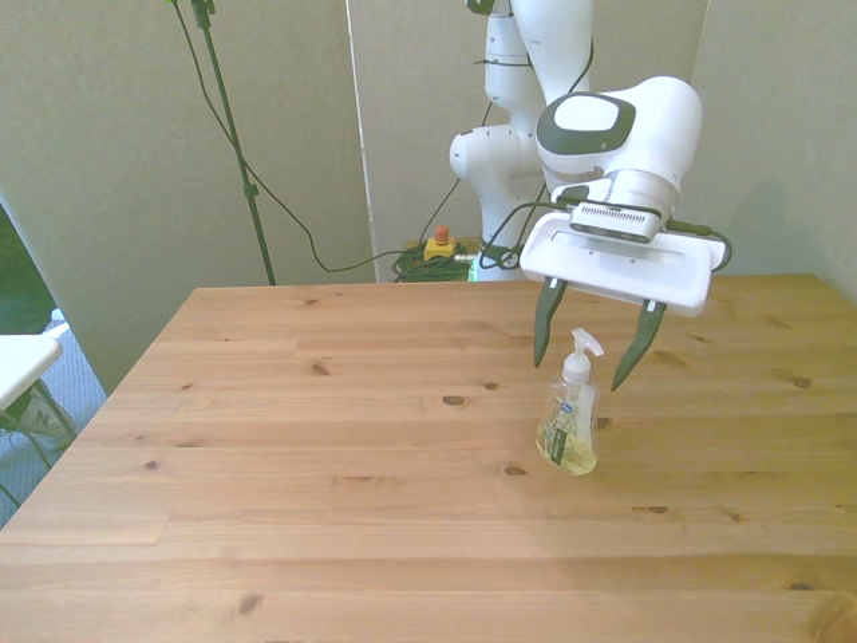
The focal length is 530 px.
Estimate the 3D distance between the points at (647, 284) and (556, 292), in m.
0.094
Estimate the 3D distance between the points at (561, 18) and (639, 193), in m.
0.289
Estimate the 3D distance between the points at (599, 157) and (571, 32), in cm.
22.1
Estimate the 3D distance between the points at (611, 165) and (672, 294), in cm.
16.0
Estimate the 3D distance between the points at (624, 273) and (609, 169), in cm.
12.1
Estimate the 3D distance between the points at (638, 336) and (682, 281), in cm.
6.8
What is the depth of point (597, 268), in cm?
56.3
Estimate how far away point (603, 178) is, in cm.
58.5
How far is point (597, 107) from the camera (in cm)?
57.2
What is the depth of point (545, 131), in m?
0.597
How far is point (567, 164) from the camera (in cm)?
60.2
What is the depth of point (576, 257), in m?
0.578
